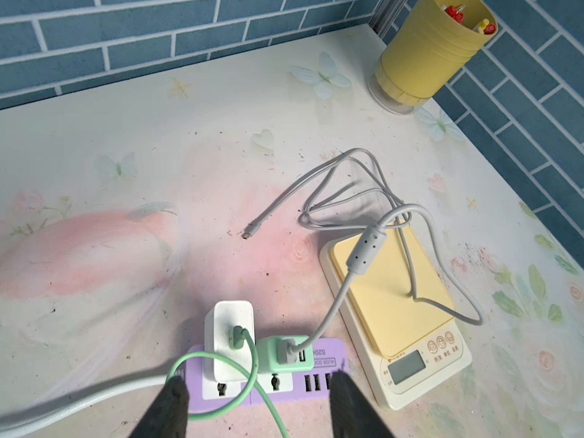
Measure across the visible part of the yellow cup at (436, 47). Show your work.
True span ≈ 10.3 cm
Edge pixels: (402, 25), (462, 65)
Span in the image = √((462 − 402)² + (65 − 25)²) = 72 px
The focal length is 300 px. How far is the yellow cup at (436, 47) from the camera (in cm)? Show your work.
Distance from the camera = focal length × true span / span in the image = 300 × 10.3 / 72 = 42.9 cm
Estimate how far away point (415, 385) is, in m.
0.32
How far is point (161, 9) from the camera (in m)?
0.36
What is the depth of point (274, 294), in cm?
34.1
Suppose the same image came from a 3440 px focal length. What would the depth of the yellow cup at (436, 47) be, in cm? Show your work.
Distance from the camera = focal length × true span / span in the image = 3440 × 10.3 / 72 = 492.1 cm
